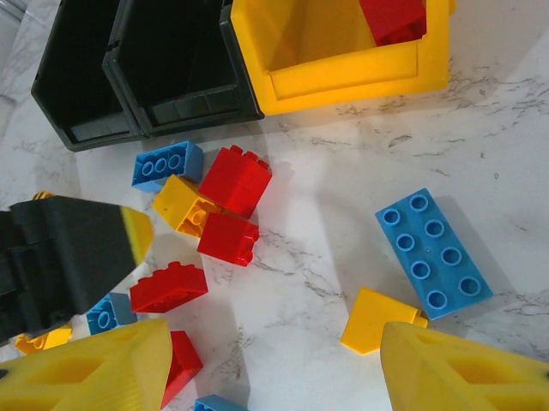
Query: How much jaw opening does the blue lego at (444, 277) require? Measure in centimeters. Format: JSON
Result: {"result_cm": 3.0}
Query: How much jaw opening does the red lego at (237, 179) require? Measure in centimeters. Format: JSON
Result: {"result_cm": 4.1}
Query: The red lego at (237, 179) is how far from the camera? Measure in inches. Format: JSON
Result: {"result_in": 9.2}
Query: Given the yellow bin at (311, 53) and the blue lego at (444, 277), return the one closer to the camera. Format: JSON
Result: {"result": "blue lego"}
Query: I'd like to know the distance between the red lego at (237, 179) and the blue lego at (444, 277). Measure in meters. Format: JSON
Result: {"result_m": 0.141}
